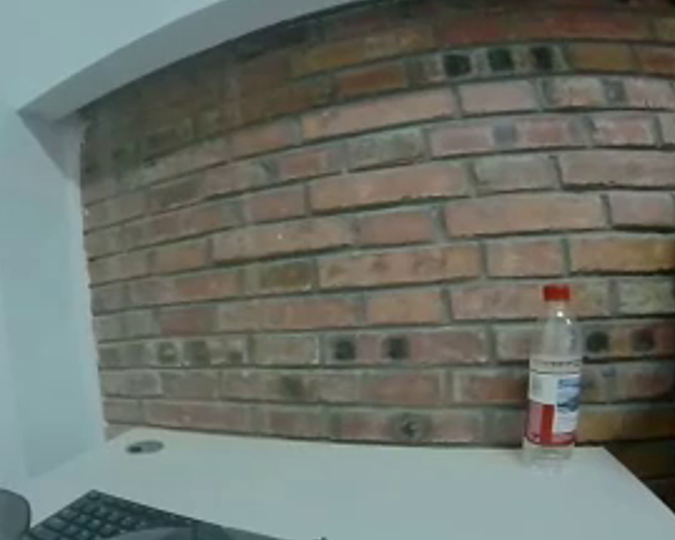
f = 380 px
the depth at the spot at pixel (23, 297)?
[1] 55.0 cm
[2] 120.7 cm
[1]

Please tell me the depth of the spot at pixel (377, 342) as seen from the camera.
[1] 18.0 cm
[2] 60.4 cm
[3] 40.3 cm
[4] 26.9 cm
[2]

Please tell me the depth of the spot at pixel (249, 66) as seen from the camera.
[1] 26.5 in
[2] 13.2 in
[1]

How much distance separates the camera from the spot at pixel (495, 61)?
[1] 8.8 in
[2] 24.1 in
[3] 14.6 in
[2]

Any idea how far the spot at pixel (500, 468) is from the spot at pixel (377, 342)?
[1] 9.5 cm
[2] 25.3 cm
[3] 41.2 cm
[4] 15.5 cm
[2]

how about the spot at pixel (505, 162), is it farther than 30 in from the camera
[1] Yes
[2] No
[2]

